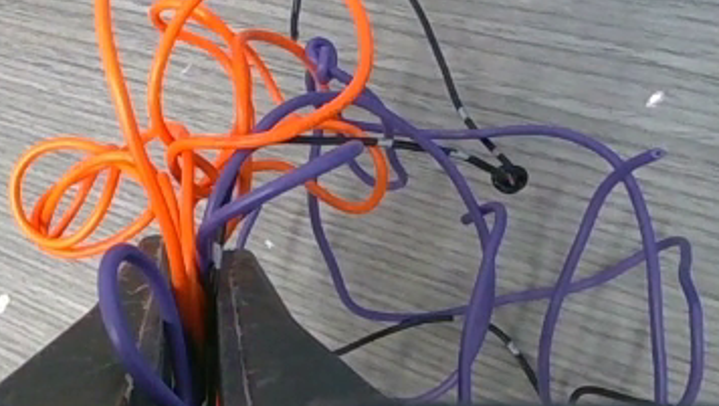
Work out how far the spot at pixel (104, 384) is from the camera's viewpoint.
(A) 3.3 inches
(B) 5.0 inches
(A)
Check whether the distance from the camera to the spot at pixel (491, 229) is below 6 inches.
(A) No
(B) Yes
(A)
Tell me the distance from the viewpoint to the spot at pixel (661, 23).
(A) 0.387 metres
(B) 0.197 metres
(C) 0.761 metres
(B)
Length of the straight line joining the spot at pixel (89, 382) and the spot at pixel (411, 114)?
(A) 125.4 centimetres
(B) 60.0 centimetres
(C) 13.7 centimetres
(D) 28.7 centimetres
(C)
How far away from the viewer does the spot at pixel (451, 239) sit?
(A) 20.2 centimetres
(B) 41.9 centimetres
(A)
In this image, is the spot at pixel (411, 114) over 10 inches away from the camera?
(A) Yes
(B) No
(B)
